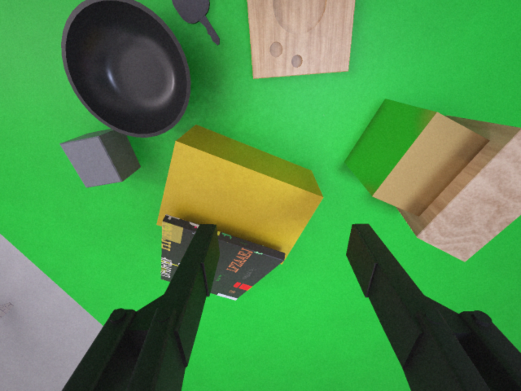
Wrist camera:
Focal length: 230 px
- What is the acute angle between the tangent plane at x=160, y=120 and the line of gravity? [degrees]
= 35
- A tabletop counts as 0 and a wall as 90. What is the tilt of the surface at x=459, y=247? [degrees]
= 12
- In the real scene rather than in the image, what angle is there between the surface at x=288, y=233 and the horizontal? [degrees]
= 0
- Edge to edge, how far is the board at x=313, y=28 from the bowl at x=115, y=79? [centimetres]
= 5.0
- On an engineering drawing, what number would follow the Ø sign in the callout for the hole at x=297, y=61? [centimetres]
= 0.9
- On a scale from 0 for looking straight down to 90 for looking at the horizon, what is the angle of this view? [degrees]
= 29
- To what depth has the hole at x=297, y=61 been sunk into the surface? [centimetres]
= 0.6
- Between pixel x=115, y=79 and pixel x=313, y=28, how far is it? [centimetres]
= 16.7
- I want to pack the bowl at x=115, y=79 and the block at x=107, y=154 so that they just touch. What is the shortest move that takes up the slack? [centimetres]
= 0.7
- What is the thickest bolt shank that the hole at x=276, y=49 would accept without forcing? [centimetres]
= 1.0
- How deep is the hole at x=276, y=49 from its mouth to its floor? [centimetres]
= 0.4
